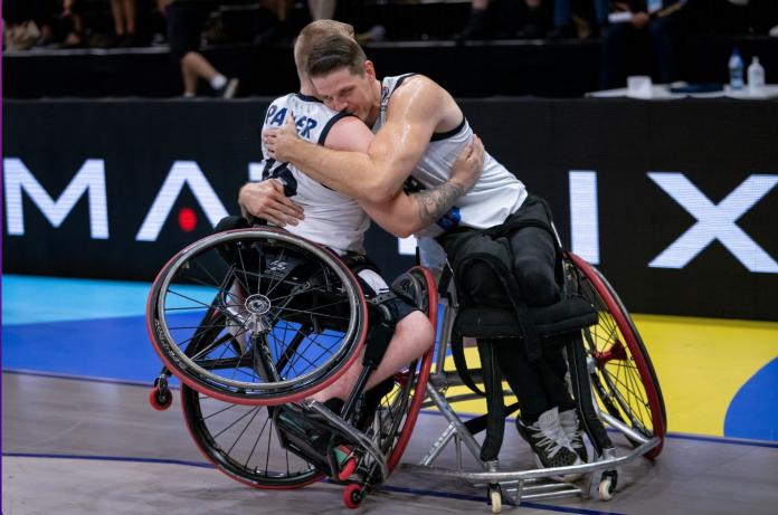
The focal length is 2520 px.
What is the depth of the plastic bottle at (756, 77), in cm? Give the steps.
Opposite edges: (754, 55), (756, 93)
Physical span ≈ 20.6 cm
Span in the image = sqrt((756 - 754)^2 + (93 - 55)^2) = 38 px
Distance = focal length * physical span / span in the image = 2520 * 20.6 / 38 = 1366.1 cm
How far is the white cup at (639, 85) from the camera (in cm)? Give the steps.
Opposite edges: (626, 87), (652, 87)
Physical span ≈ 14.0 cm
Span in the image = 652 - 626 = 26 px
Distance = focal length * physical span / span in the image = 2520 * 14.0 / 26 = 1356.9 cm
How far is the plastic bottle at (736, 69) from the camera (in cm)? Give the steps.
Opposite edges: (735, 48), (736, 89)
Physical span ≈ 23.1 cm
Span in the image = sqrt((736 - 735)^2 + (89 - 48)^2) = 41 px
Distance = focal length * physical span / span in the image = 2520 * 23.1 / 41 = 1419.8 cm
